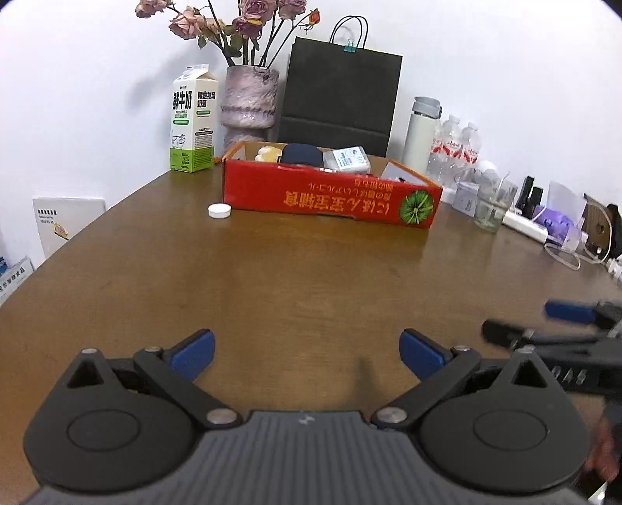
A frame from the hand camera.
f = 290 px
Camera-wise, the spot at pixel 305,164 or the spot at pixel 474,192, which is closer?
spot at pixel 305,164
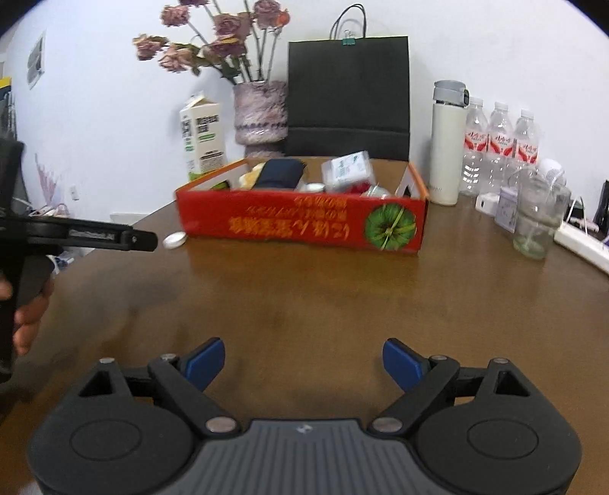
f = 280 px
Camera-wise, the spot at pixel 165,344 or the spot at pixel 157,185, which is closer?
spot at pixel 165,344
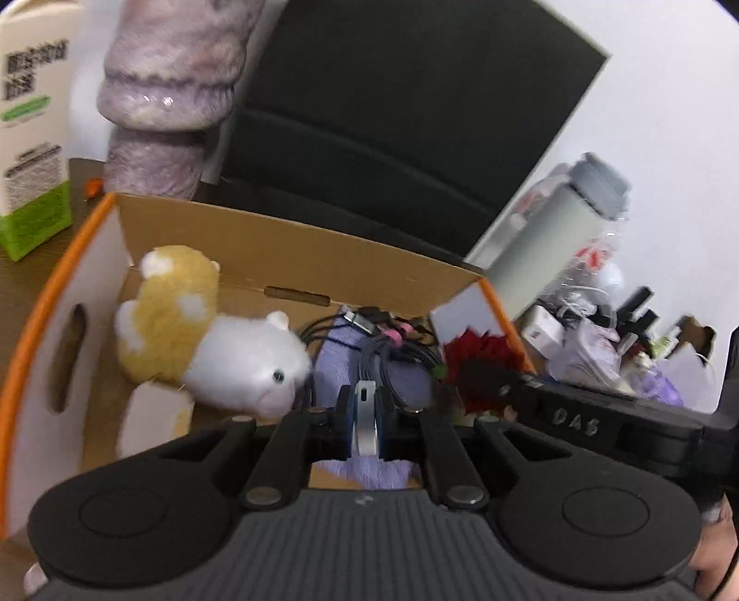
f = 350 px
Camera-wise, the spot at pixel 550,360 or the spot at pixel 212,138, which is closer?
spot at pixel 212,138
